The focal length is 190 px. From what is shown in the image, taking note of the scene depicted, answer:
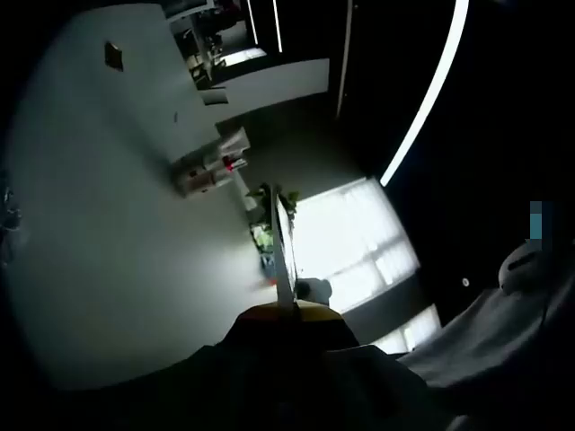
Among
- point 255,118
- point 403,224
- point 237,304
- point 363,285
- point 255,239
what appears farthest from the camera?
point 255,118

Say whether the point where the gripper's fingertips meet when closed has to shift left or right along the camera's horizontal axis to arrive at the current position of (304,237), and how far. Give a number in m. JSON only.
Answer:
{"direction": "right", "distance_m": 0.183}

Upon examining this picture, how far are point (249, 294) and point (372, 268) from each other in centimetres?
235.7

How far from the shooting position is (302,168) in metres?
3.003

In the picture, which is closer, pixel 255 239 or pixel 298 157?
pixel 255 239

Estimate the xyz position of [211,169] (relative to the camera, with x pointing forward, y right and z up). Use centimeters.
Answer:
(38.2, -17.4, 10.1)

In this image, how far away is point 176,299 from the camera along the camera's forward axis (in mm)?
226

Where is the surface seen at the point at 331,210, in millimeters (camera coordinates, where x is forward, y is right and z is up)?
(2827, 596, 75)

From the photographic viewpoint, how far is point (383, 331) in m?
2.123

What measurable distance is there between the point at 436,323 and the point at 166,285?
3553 mm

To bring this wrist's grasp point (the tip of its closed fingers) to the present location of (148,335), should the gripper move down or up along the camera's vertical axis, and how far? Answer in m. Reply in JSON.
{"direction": "down", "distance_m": 0.084}

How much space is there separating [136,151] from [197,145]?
0.418 m

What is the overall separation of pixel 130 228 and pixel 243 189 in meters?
1.458

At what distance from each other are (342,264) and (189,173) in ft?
8.197

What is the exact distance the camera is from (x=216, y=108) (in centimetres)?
243.7

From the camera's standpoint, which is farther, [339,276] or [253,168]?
[253,168]

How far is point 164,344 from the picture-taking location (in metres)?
0.152

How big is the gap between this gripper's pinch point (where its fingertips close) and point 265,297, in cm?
76.3

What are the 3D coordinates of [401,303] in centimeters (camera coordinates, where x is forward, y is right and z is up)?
(225.2, 161.7, -130.3)

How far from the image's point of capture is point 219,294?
380 mm

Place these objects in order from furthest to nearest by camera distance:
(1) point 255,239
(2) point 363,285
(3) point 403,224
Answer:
1. (3) point 403,224
2. (2) point 363,285
3. (1) point 255,239

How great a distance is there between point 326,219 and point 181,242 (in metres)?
2.575

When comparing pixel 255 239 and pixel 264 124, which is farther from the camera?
pixel 264 124

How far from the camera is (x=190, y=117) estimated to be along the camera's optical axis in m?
0.598

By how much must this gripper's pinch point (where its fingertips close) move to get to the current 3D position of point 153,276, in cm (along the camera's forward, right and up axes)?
(7.3, -18.3, -3.1)

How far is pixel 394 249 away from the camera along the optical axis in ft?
8.416

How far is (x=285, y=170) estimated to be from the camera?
9.779 feet
